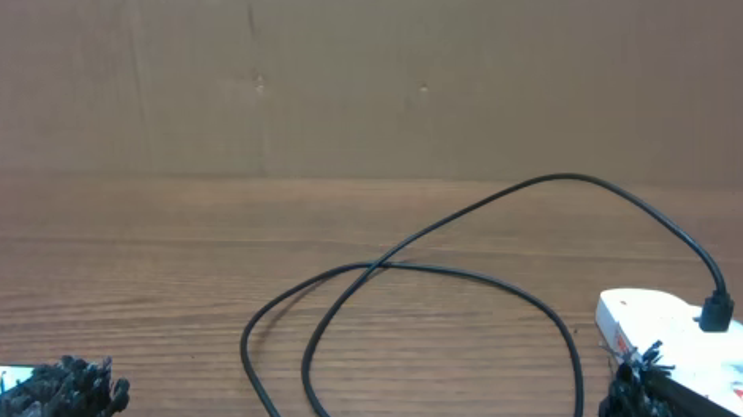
Report the distance the black plug lies ahead of the fingertips along the gripper's heading. [inches] A rough figure will do. Reply in plain English.
Answer:
6 in along the approach axis.
is the black plug left of the jaws
Answer:
No.
